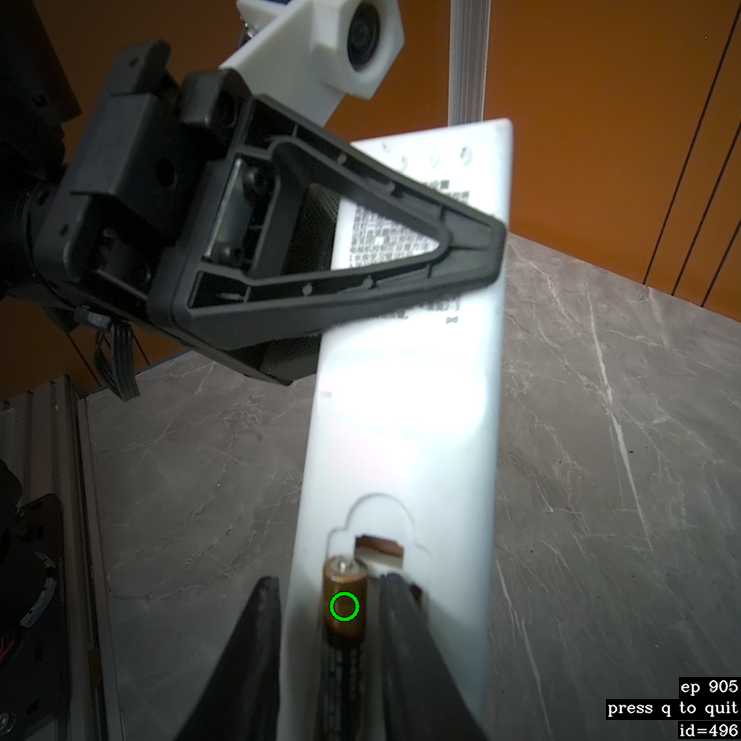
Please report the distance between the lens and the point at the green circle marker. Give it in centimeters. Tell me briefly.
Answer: Around 8.9 centimetres.
